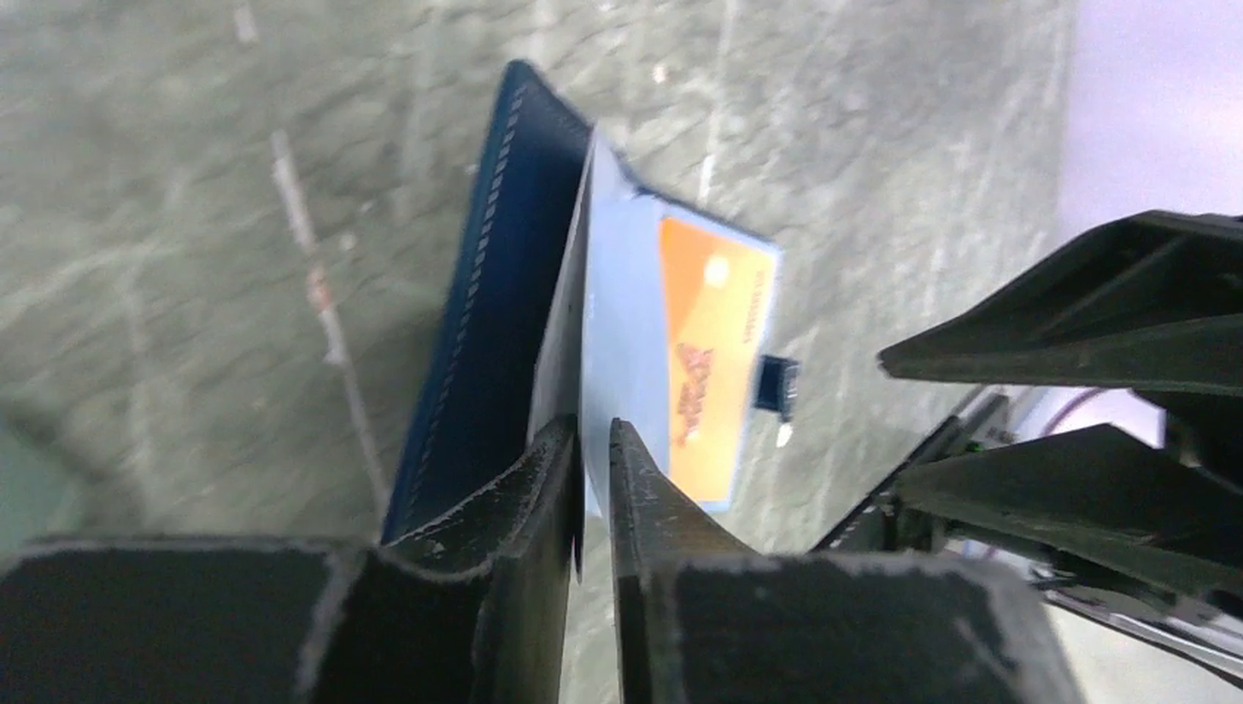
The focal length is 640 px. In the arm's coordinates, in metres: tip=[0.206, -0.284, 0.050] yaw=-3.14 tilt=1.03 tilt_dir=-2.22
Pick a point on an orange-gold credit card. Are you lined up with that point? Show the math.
Orange-gold credit card: at (718, 272)
Going straight down, the gripper lands at: (502, 405)
Error right in the picture ≈ 0.067 m
Error up in the picture ≈ 0.037 m
Picture right, in the arm's axes = (cos(yaw), sin(yaw)) = (cos(-3.14), sin(-3.14)) = (-1.000, -0.002)
Picture up, in the arm's axes = (-sin(yaw), cos(yaw)) = (0.002, -1.000)
Move = error right * picture right + error up * picture up = 0.067 * (-1.000, -0.002) + 0.037 * (0.002, -1.000) = (-0.067, -0.037) m
Goal = tip + move = (0.206, -0.284) + (-0.067, -0.037) = (0.139, -0.321) m
Distance to move = sqrt((-0.067)^2 + (-0.037)^2) = 0.077 m
Lined up (within 0.02 m)? 0.077 >= 0.02, so no
